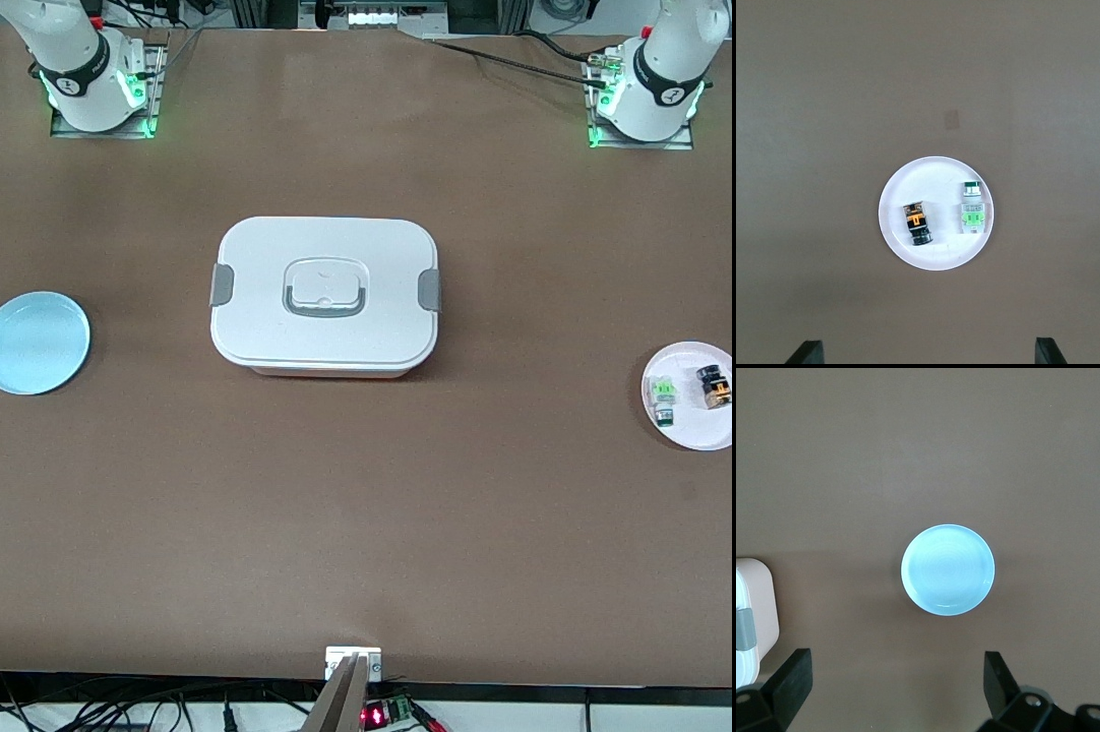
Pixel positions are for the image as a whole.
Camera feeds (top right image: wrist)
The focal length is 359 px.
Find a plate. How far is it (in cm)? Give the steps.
Position in the image: (933, 182)
Opposite edges: (895, 172), (977, 253)
Apparent span = √((977 - 895)² + (253 - 172)²) = 115 px
Actual span ≈ 18.6 cm
Distance from the camera = focal length × actual span / apparent span = 359 × 18.6 / 115 = 58.1 cm
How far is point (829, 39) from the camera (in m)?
0.557
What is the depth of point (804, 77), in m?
0.563
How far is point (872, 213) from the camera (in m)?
0.589
